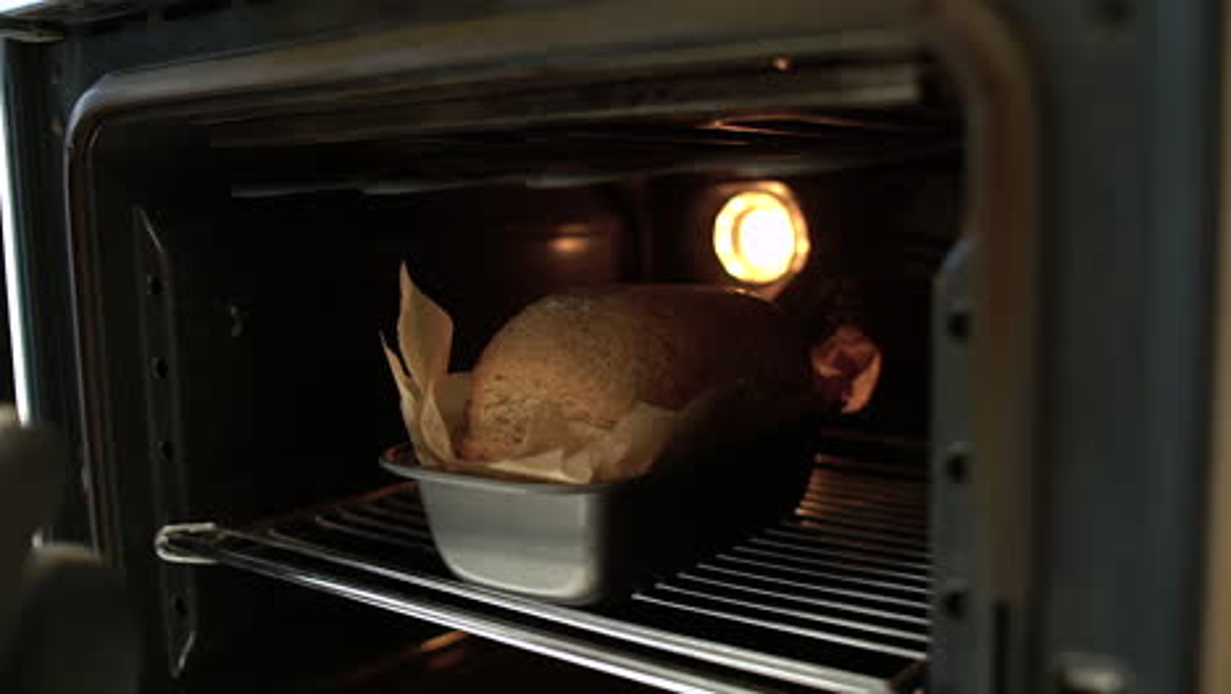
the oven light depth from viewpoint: 47.8 in.
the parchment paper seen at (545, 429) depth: 37.0 in.
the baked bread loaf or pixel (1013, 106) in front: Pixel (1013, 106).
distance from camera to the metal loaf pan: 34.8 in.
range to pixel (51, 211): 39.0 in.
